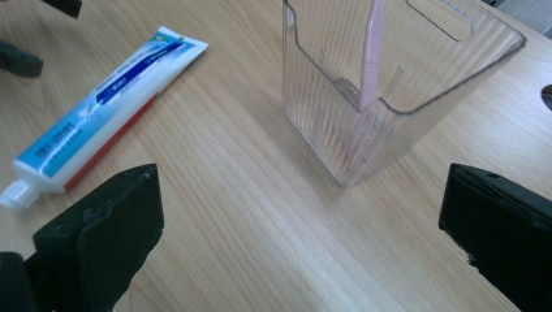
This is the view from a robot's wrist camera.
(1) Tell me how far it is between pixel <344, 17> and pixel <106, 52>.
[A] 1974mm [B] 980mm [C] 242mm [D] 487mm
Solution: [C]
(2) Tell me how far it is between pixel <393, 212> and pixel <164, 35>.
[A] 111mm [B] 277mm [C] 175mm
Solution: [B]
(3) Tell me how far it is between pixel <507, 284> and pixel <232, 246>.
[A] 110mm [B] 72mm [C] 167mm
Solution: [C]
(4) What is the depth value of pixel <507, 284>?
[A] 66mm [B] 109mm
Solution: [A]
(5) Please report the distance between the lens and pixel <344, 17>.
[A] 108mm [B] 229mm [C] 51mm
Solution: [B]
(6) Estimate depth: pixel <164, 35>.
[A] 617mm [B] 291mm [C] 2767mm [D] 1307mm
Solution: [B]
